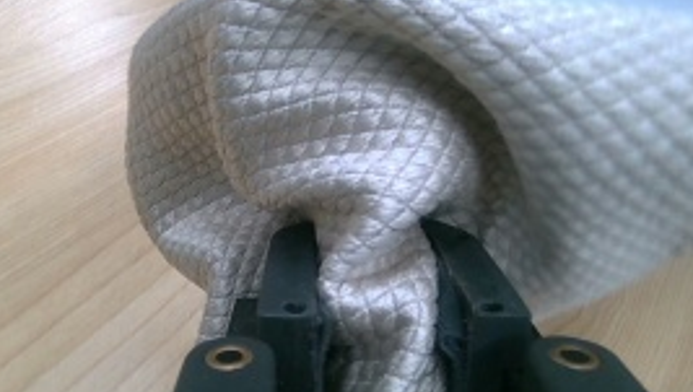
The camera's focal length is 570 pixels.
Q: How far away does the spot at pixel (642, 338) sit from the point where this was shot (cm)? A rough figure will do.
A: 20
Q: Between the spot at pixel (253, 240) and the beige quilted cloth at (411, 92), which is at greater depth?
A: spot at pixel (253, 240)
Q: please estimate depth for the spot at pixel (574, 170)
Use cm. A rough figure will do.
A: 9
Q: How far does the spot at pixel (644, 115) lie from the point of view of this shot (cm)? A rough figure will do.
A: 8
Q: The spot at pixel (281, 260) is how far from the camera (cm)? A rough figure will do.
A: 9
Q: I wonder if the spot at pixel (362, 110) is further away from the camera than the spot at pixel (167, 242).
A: No
